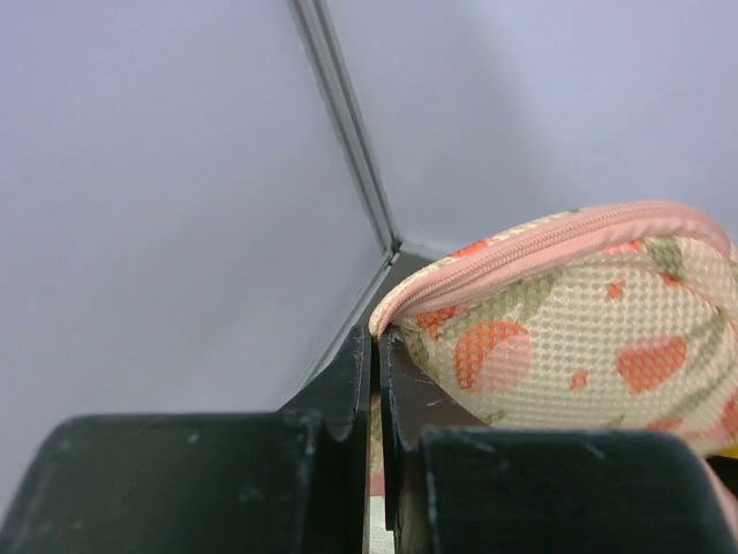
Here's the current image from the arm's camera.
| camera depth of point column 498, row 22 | 0.423 m |
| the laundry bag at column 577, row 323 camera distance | 0.150 m |
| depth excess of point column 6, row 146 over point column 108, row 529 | 0.287 m |
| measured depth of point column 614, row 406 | 0.157 m |
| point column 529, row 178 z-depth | 0.552 m |
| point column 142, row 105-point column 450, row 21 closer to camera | point column 142, row 105 |
